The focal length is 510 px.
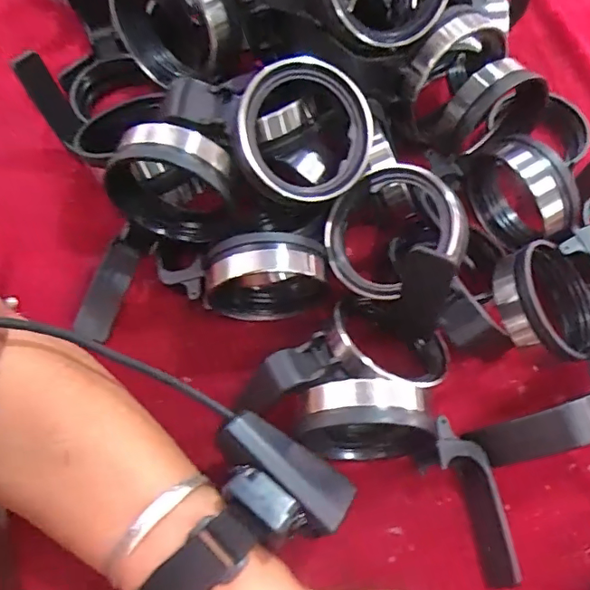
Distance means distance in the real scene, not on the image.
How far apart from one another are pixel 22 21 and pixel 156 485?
1.380ft

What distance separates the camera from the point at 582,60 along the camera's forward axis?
1.438ft

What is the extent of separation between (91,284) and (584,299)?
299 mm

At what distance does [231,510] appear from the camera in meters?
0.230

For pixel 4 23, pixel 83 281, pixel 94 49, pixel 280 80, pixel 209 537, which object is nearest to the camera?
pixel 209 537

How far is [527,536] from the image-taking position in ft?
0.895

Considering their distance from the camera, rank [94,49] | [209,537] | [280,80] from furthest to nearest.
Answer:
[94,49] > [280,80] > [209,537]

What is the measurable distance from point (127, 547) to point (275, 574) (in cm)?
6.7

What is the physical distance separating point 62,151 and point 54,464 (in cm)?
24.3

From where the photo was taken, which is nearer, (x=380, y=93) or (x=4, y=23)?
(x=380, y=93)

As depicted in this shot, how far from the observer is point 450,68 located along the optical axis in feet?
1.262

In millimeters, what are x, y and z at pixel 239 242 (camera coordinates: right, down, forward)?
(-30, -28, 277)

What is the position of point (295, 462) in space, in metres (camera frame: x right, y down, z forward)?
(0.000, 0.080, 0.241)

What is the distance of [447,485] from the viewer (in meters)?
0.283

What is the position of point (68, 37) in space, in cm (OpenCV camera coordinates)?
(-19.0, -21.5, 44.2)

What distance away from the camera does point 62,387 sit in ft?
0.798

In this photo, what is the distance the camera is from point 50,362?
9.81 inches

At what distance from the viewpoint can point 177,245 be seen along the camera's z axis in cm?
31.7

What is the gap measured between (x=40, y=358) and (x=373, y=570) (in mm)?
199

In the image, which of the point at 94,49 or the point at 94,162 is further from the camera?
the point at 94,49

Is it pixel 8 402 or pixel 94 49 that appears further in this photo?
pixel 94 49

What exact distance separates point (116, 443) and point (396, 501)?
15.2 centimetres

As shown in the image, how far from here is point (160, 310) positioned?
0.331 meters
